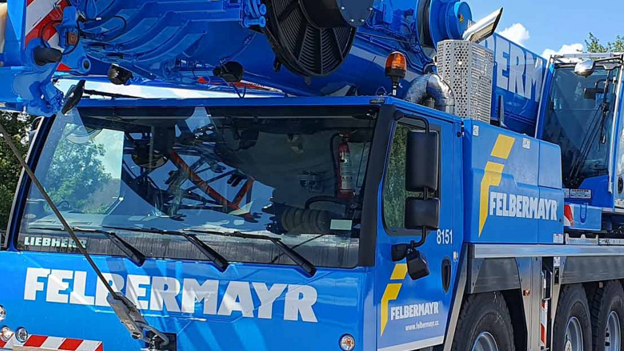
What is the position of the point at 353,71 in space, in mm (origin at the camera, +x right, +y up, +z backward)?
(293, 723, -7506)

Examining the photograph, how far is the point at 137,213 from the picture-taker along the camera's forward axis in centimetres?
623

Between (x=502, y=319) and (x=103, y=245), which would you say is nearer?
(x=103, y=245)

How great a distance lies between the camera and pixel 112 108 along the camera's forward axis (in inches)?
257

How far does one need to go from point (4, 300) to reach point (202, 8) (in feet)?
7.11

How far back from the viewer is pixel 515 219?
7.63m

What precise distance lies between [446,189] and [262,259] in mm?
1379

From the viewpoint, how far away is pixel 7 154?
44.0 meters

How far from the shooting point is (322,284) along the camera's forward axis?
569 centimetres

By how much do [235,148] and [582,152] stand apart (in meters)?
5.35

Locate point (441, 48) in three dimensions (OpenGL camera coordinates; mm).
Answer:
(963, 945, -7983)

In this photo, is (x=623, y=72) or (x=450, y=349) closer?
(x=450, y=349)

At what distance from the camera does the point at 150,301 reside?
6.02 metres

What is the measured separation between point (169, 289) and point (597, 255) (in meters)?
4.82

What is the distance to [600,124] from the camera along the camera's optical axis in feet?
34.7

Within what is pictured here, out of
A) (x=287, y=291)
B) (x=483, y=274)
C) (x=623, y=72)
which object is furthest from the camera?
(x=623, y=72)

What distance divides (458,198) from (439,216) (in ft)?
1.77

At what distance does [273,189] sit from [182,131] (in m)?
0.72

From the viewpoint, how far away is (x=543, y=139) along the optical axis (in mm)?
10737

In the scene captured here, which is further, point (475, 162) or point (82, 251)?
point (475, 162)

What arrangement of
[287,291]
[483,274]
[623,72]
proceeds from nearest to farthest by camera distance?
[287,291] → [483,274] → [623,72]

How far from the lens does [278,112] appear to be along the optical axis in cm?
617

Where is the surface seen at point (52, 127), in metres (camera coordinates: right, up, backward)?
(-1.59, 0.30, -6.67)
